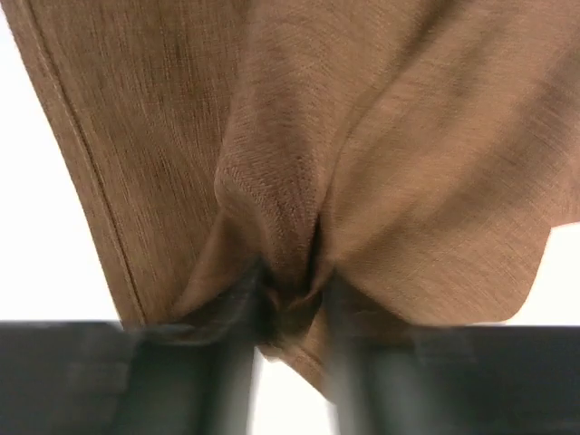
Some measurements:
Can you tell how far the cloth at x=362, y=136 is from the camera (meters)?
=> 0.153
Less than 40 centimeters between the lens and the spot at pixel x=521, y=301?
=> Yes
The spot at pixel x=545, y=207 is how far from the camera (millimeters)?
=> 194
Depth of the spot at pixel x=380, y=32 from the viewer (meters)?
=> 0.139
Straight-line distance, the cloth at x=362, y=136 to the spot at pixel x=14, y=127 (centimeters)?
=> 14.1
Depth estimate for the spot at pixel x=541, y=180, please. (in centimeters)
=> 18.7
